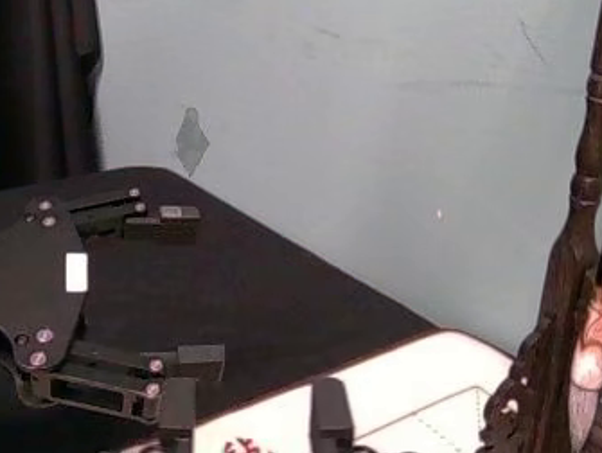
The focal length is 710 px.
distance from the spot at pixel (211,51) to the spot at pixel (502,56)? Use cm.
33.3
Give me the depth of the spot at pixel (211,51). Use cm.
68.1
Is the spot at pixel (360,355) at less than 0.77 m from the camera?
Yes
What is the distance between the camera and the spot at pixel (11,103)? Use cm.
88.5
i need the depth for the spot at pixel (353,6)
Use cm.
51.7
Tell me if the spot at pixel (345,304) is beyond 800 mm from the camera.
No
